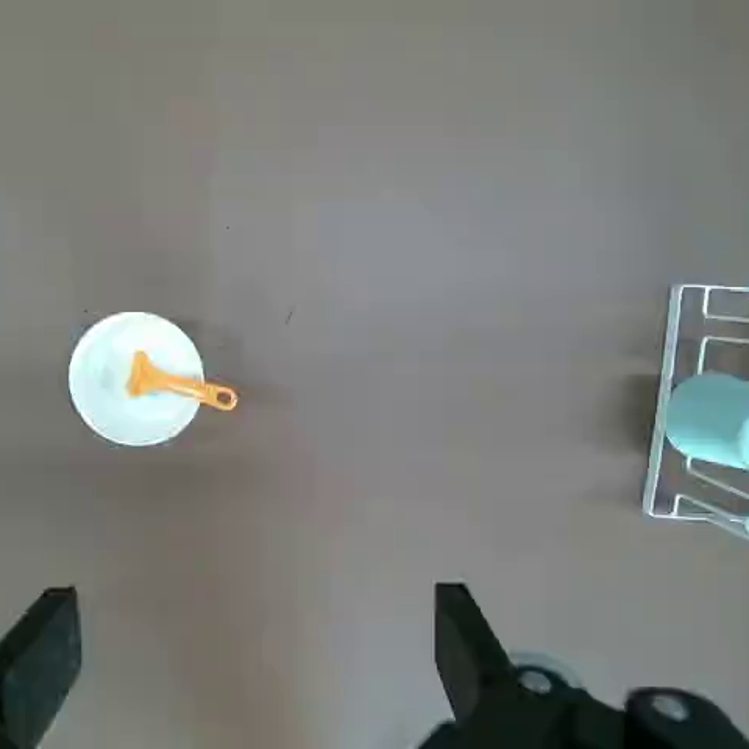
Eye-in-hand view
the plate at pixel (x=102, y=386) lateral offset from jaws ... left 17.3 centimeters
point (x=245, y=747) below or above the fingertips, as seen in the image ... below
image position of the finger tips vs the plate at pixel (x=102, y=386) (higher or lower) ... lower
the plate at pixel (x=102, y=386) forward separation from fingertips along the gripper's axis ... 40.8 centimeters
